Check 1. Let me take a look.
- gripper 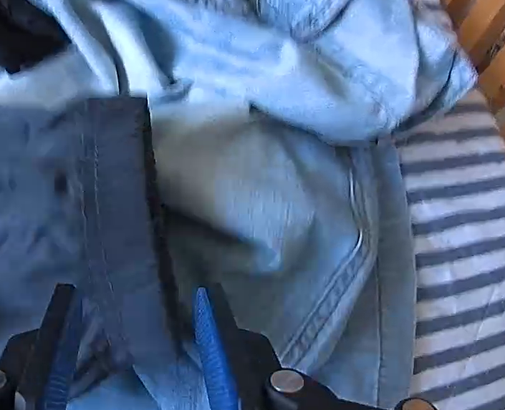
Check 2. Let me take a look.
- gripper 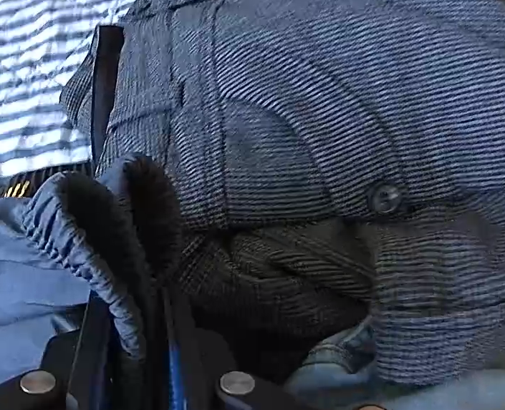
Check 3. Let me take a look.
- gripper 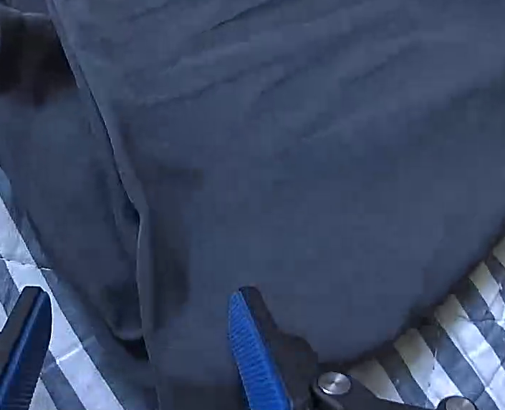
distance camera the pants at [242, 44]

17.2 centimetres, roughly.

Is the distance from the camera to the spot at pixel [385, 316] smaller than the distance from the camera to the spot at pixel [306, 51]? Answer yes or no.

yes

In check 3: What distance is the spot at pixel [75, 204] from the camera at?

The depth is 15.2 centimetres.

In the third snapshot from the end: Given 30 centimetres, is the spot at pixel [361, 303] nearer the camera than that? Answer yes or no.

yes

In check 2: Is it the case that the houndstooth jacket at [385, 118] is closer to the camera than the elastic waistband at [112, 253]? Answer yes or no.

no

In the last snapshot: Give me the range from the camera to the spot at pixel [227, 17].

Depth: 17.7 centimetres.

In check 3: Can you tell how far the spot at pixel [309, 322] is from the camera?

14.7 centimetres, roughly.

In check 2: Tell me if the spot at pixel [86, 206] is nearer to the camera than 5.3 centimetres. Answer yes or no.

no

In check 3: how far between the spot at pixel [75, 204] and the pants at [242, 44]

The distance is about 9.1 centimetres.

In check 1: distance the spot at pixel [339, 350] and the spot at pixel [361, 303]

They're about 3.0 centimetres apart.

